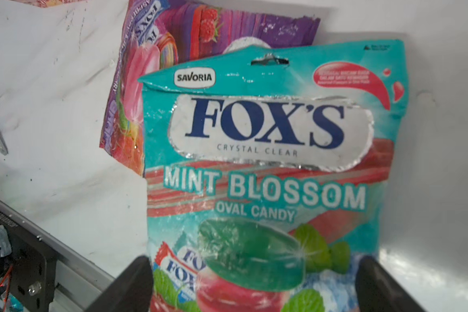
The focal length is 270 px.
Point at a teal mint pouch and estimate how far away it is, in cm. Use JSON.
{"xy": [264, 157], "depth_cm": 12.2}
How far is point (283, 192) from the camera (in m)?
0.12
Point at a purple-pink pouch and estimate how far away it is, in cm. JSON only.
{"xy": [168, 56], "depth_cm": 16.2}
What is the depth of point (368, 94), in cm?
11.6
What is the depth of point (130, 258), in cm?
22.5
